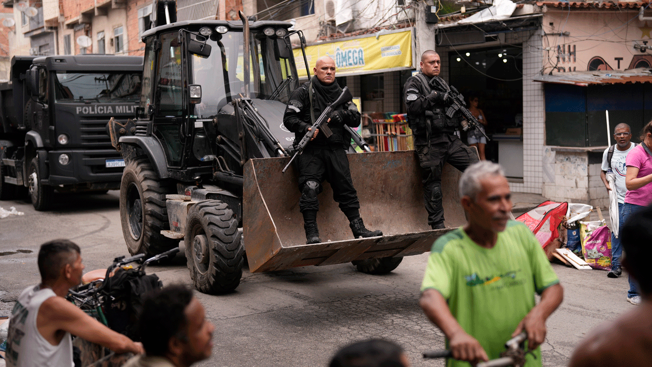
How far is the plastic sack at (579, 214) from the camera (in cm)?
810.2
